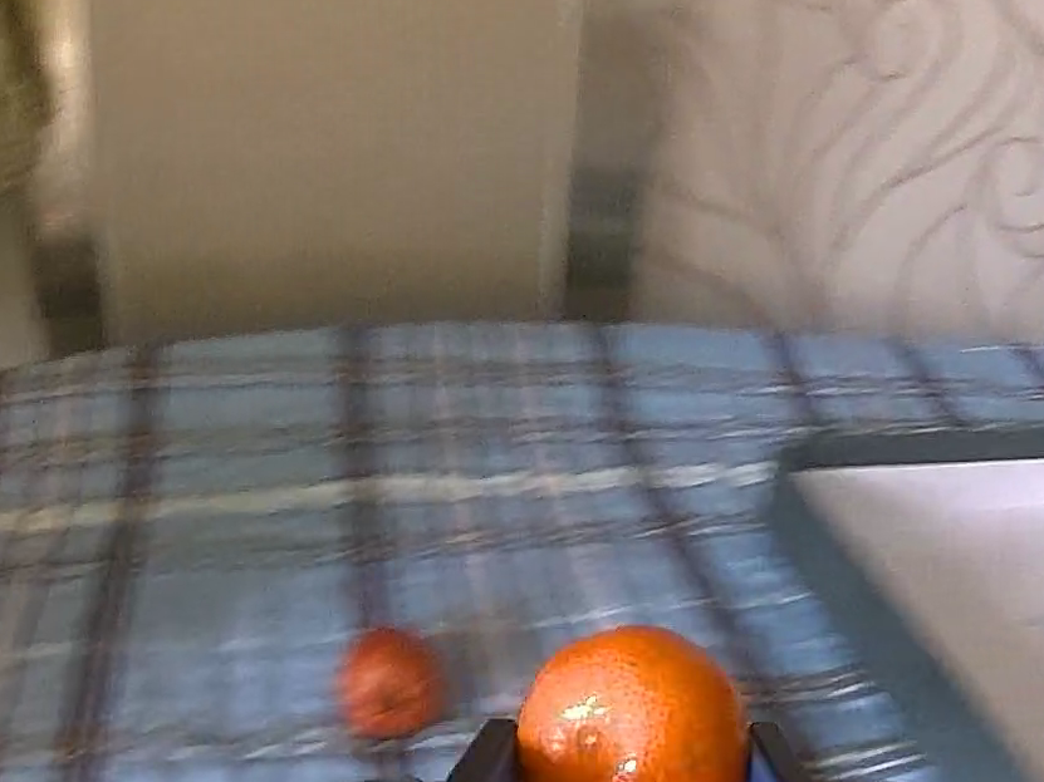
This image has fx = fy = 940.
Would shifting the red fruit at <388, 680> to the left, in the camera's view, reduce its clearance from the orange mandarin at <633, 743>?
No

To increase the gap between the orange mandarin at <633, 743> and the red fruit at <388, 680> by moving only the orange mandarin at <633, 743>, do I sweep it left or right in the image?
Right

To focus on the orange mandarin at <633, 743> instead of the red fruit at <388, 680>, should a photographer set the lens nearer or farther?
Nearer

A robot reported the orange mandarin at <633, 743> as the more distant object compared with the red fruit at <388, 680>. Was that report accurate?
No

